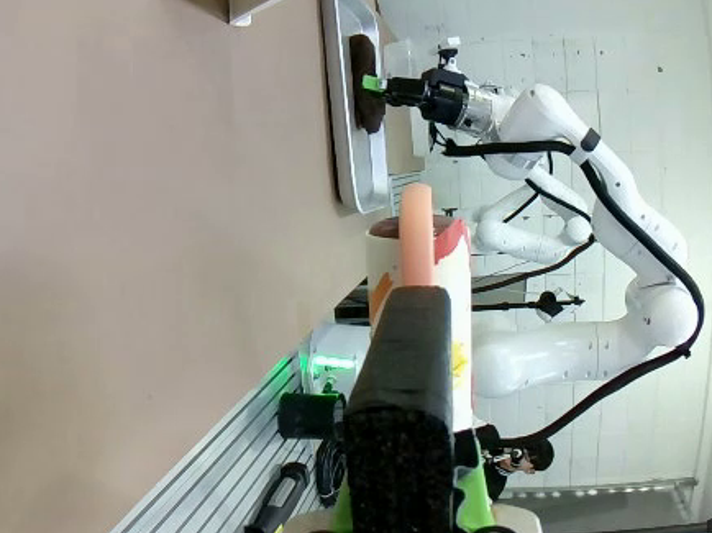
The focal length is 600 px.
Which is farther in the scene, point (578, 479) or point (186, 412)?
point (578, 479)

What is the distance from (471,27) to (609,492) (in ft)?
12.394

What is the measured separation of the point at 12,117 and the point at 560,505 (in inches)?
196.06

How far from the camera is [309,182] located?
28.35 inches

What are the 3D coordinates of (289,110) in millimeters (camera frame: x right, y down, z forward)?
(-75, -175, 652)

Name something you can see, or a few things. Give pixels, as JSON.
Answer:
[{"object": "pale pink stick", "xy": [415, 232]}]

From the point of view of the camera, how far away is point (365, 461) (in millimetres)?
106

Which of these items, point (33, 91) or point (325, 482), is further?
point (325, 482)

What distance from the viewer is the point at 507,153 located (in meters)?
0.968

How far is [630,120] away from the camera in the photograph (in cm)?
362.2

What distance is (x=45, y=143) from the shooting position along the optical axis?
279 mm

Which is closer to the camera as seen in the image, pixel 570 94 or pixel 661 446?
pixel 570 94

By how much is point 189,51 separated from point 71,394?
275 mm

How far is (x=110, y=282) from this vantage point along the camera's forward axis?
1.099ft

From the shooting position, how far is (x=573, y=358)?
98.9 centimetres

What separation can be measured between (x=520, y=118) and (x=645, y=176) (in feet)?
10.573

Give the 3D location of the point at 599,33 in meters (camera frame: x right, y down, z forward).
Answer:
(1.612, -1.560, 3.535)

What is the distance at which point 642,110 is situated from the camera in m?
3.575
